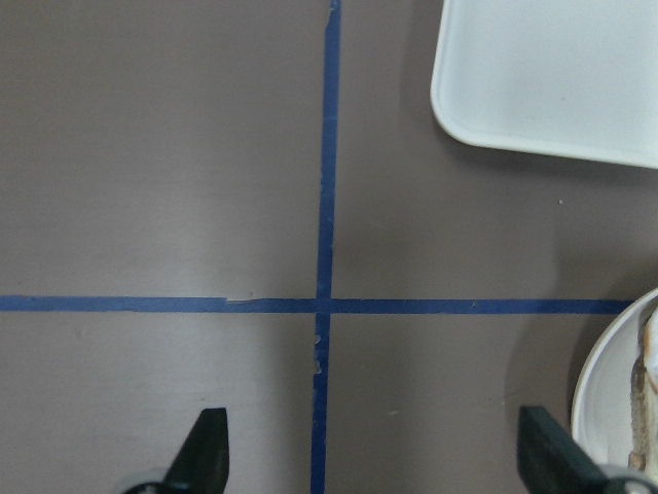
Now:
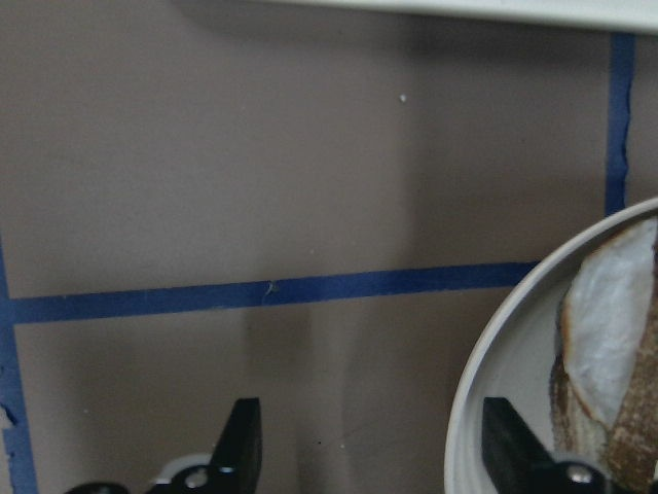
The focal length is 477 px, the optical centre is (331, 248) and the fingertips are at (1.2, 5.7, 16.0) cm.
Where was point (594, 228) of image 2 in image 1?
out of view
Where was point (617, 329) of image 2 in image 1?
out of view
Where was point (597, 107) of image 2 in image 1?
out of view
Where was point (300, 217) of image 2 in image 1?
[494, 265]
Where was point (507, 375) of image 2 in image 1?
[606, 368]
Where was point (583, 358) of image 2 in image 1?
[655, 359]
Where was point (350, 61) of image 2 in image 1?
[533, 180]
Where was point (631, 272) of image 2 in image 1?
out of view
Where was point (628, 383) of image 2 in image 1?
out of view
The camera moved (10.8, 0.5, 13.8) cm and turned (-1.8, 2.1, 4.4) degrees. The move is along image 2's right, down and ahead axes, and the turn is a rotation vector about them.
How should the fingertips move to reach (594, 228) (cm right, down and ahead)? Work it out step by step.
In image 1: out of view, so can't triangulate
Depth: about 15.8 cm
Right of the camera = (x - centre x) * depth / focal length = (594 - 331) * 15.8 / 477 = 8.7 cm
Down from the camera = (y - centre y) * depth / focal length = (228 - 248) * 15.8 / 477 = -0.7 cm
Offset = (right, down, depth) - fingertips = (8.7, -0.7, 15.8) - (1.2, 5.7, 16.0) = (7.5, -6.4, -0.2) cm
If I closed now, would that point be between the fingertips? no
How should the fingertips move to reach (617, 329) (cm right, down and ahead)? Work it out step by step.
In image 1: out of view, so can't triangulate
Depth: about 16.4 cm
Right of the camera = (x - centre x) * depth / focal length = (617 - 331) * 16.4 / 477 = 9.8 cm
Down from the camera = (y - centre y) * depth / focal length = (329 - 248) * 16.4 / 477 = 2.8 cm
Offset = (right, down, depth) - fingertips = (9.8, 2.8, 16.4) - (1.2, 5.7, 16.0) = (8.6, -2.9, 0.4) cm
If I closed now, would that point be between the fingertips? no
